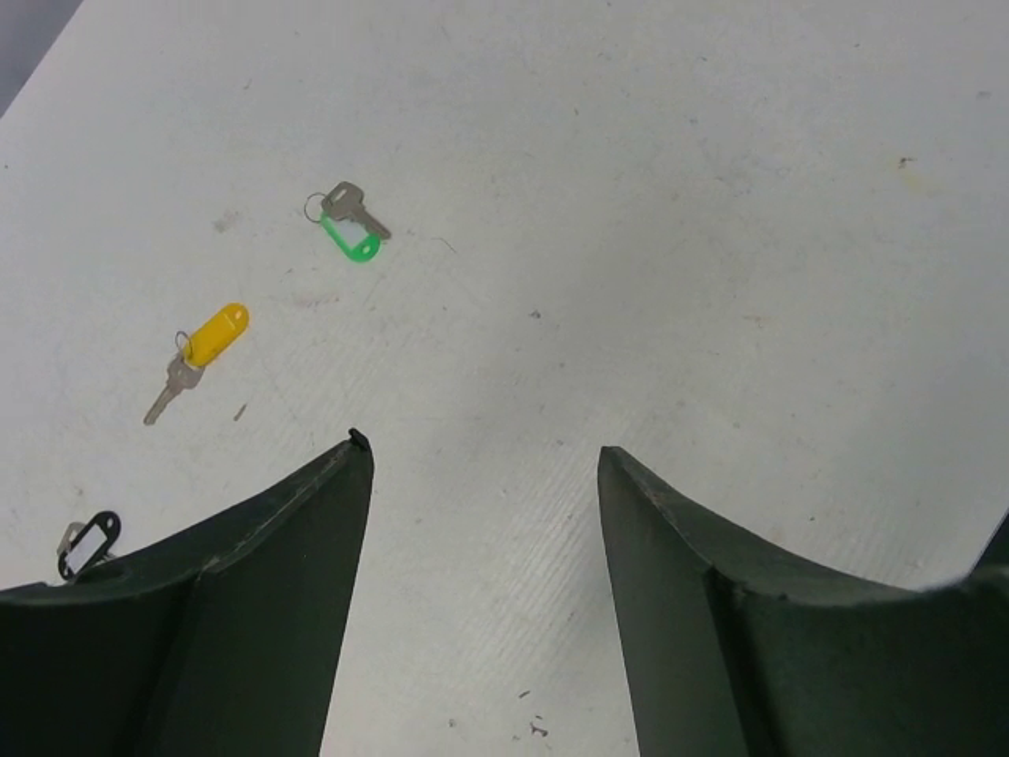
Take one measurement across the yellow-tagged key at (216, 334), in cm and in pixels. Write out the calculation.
Physical span: about 5.0 cm
Endpoints: (186, 361), (246, 309)
Apparent span = sqrt((246 - 186)^2 + (361 - 309)^2) = 79 px
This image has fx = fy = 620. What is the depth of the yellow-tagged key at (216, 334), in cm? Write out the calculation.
Distance = focal length * physical span / apparent span = 620 * 5.0 / 79 = 39.2 cm
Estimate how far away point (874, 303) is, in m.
0.282
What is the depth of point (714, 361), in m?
0.296
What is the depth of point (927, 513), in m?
0.260
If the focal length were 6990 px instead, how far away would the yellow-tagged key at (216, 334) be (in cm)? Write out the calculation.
Distance = focal length * physical span / apparent span = 6990 * 5.0 / 79 = 442.4 cm
